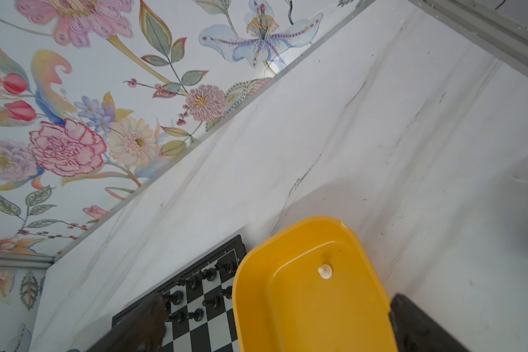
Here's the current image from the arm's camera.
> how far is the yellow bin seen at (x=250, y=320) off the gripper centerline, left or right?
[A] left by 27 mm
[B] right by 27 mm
[A] left by 27 mm
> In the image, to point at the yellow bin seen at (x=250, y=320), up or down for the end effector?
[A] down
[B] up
[A] down
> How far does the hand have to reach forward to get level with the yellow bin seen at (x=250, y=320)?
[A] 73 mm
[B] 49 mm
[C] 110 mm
[C] 110 mm
